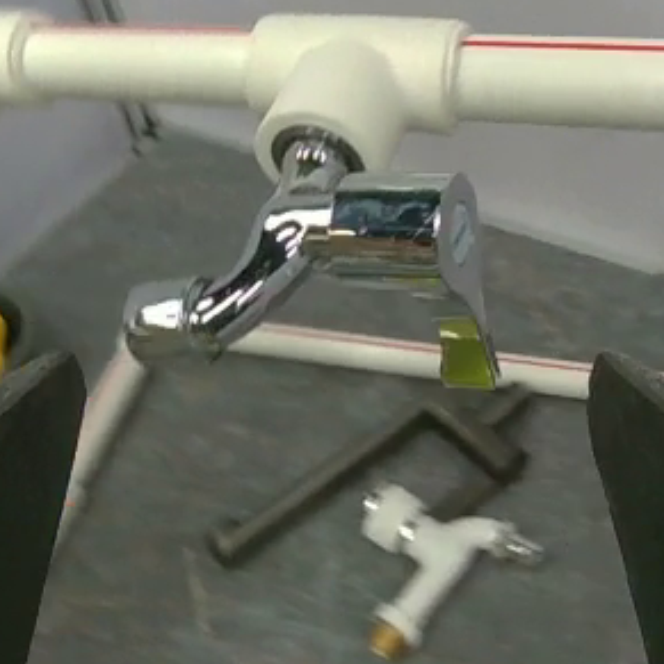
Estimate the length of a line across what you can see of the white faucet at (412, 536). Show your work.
Actual span ≈ 7.3 cm
Opposite edges: (379, 489), (450, 589)
Apparent span = √((450 − 379)² + (589 − 489)²) = 123 px
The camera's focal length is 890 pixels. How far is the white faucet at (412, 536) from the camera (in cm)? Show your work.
Depth = focal length × actual span / apparent span = 890 × 7.3 / 123 = 52.8 cm
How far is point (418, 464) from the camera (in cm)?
61.1
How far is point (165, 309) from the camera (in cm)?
21.5
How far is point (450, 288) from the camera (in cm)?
21.1
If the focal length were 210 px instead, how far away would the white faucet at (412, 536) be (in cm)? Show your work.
Depth = focal length × actual span / apparent span = 210 × 7.3 / 123 = 12.5 cm
